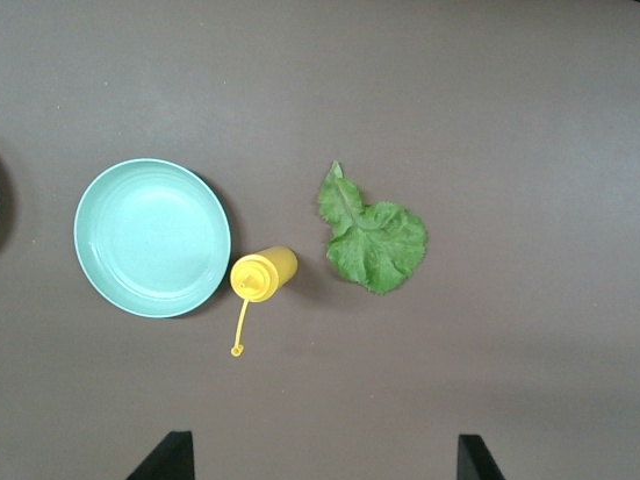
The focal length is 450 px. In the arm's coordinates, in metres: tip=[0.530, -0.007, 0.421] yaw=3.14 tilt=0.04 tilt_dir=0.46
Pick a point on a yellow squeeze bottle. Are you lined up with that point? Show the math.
Yellow squeeze bottle: pixel (259, 273)
Spot straight below the gripper: (360, 284)
Offset right in the picture: about -0.092 m
Offset up in the picture: about 0.032 m
Picture right, in the arm's axes = (cos(yaw), sin(yaw)) = (cos(3.14), sin(3.14)) = (-1.000, 0.002)
Picture up, in the arm's axes = (-sin(yaw), cos(yaw)) = (-0.002, -1.000)
Move = offset right * picture right + offset up * picture up = -0.092 * (-1.000, 0.002) + 0.032 * (-0.002, -1.000) = (0.092, -0.032) m
Goal = tip + move = (0.530, -0.007) + (0.092, -0.032) = (0.622, -0.039) m
Distance to move = sqrt(0.092^2 + (-0.032)^2) = 0.097 m
Lined up (within 0.02 m)? 0.097 >= 0.02, so no
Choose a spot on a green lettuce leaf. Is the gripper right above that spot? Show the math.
Green lettuce leaf: pixel (378, 243)
Spot straight below the gripper: (360, 284)
Offset right in the picture: about 0.023 m
Offset up in the picture: about 0.052 m
Picture right, in the arm's axes = (cos(yaw), sin(yaw)) = (cos(3.14), sin(3.14)) = (-1.000, 0.002)
Picture up, in the arm's axes = (-sin(yaw), cos(yaw)) = (-0.002, -1.000)
Move = offset right * picture right + offset up * picture up = 0.023 * (-1.000, 0.002) + 0.052 * (-0.002, -1.000) = (-0.023, -0.052) m
Goal = tip + move = (0.530, -0.007) + (-0.023, -0.052) = (0.507, -0.059) m
Distance to move = sqrt((-0.023)^2 + (-0.052)^2) = 0.057 m
Lined up (within 0.02 m)? 0.057 >= 0.02, so no
